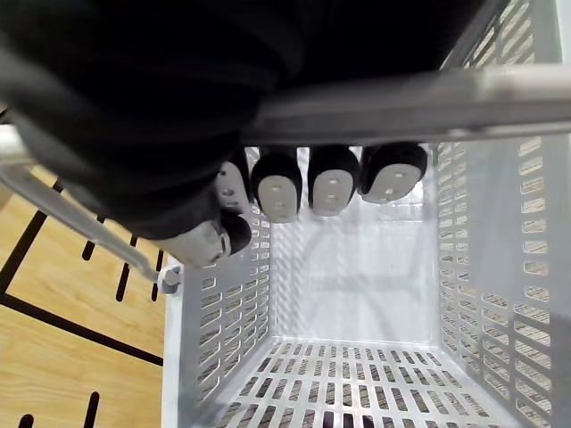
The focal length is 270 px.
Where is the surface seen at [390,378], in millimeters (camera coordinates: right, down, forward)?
(106, 147, 256)

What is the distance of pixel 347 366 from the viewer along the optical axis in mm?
279

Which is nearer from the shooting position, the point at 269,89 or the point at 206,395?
the point at 269,89

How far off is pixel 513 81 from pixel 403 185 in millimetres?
37

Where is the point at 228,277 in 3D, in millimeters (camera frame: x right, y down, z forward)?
(-45, 49, 247)

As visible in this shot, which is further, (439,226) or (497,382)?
(439,226)

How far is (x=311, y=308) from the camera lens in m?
0.348

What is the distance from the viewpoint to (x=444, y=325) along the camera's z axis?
30.0cm

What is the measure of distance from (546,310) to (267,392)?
0.216m

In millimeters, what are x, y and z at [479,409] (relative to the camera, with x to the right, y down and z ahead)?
(154, 142, 204)

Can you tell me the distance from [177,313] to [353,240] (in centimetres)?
23.1

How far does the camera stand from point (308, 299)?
0.348m

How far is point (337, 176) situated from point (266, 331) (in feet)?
0.952

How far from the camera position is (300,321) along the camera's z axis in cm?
34.9

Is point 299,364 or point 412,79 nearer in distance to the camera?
point 412,79

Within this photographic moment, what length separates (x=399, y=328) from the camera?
1.072 ft

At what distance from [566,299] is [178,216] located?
202mm

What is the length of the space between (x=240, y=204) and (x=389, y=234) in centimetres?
27.9

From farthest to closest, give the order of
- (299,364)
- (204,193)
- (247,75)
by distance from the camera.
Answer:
(299,364) → (204,193) → (247,75)

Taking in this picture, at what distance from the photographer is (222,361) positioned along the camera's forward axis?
23.4 centimetres

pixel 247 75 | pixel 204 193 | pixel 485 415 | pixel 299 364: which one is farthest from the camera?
pixel 299 364

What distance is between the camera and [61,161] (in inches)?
2.03

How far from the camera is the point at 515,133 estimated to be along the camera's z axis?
0.062 m
